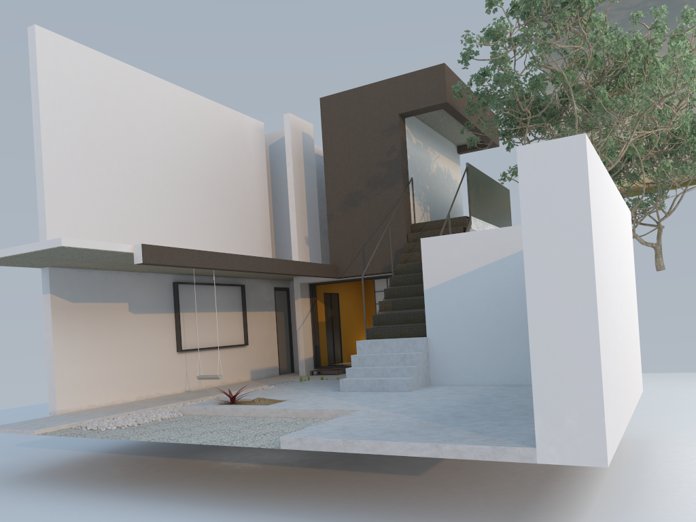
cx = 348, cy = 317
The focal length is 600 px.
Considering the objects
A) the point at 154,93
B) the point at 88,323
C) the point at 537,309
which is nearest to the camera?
the point at 537,309

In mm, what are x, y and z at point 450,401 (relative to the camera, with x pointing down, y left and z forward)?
(1007, -1240, 7228)

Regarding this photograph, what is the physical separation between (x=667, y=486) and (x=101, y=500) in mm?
5850

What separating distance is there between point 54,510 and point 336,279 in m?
7.73

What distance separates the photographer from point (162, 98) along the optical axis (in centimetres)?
1106

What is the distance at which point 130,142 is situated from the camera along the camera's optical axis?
33.9 feet

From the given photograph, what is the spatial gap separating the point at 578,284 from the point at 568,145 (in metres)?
0.99

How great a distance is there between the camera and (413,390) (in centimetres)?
855

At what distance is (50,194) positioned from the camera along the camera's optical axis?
8963mm

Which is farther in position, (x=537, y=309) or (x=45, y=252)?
(x=45, y=252)

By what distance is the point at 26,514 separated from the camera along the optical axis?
6206mm

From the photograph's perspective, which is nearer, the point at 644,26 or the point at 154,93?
the point at 154,93

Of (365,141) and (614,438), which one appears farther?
(365,141)

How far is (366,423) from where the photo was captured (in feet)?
19.8

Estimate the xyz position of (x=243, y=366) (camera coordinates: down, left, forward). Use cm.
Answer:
(103, 219, 1262)

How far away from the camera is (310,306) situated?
13.5 metres

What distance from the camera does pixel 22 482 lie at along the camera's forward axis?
303 inches

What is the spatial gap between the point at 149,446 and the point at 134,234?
3581 mm

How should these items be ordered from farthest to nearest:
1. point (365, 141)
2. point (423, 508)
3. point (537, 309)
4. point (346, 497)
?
point (365, 141), point (346, 497), point (423, 508), point (537, 309)

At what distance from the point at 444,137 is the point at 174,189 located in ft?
20.9

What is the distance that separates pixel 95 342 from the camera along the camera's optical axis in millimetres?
9484

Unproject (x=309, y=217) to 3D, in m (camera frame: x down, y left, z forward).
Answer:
(-2.28, 0.88, 13.70)

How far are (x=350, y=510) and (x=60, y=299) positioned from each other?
231 inches
